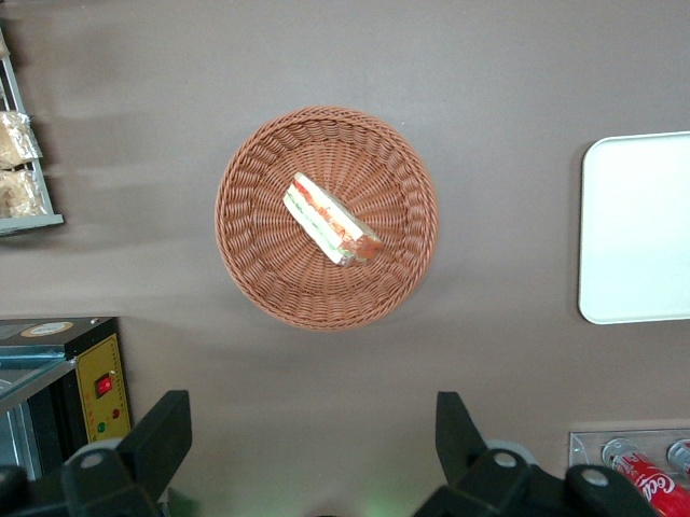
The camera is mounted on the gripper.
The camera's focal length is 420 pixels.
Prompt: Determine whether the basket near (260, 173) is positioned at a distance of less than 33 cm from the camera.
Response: No

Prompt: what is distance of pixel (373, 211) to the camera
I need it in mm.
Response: 581

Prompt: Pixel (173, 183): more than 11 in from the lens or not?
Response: Yes

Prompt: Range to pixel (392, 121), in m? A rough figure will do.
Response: 0.57

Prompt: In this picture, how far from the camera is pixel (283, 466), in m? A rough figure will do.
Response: 0.68

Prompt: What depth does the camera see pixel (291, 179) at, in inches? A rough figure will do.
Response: 23

